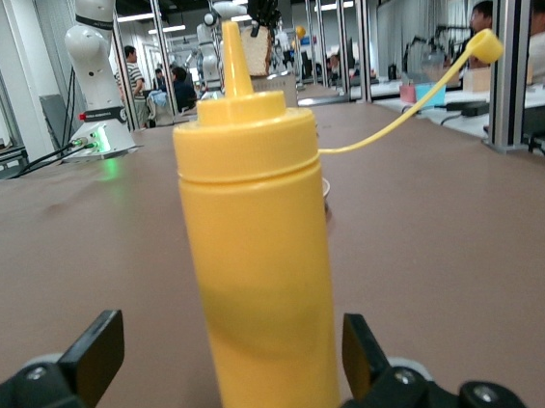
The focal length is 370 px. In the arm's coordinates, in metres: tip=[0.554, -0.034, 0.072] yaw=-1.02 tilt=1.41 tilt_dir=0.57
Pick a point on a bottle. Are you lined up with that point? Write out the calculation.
Bottle: at (254, 242)
Going straight down, the gripper lands at: (236, 320)
Gap right in the image ≈ 0.015 m
Gap up in the image ≈ -0.013 m (measured in the arm's xy plane; from this camera angle, the point appears above the landing spot)
Image right, in the arm's axes = (cos(yaw), sin(yaw)) = (cos(-1.02), sin(-1.02)) = (0.523, -0.852)
Image up, in the arm's axes = (-sin(yaw), cos(yaw)) = (0.852, 0.523)
Move = gap right × image right + gap up × image up = 0.015 × (0.523, -0.852) + (-0.013) × (0.852, 0.523) = (-0.003, -0.020) m
Goal = tip + move = (0.554, -0.034) + (-0.003, -0.020) = (0.551, -0.054) m
Length of the move = √((-0.003)² + (-0.020)²) = 0.02022 m
Lined up (within 0.02 m)? 0.02022 ≥ 0.02, so no
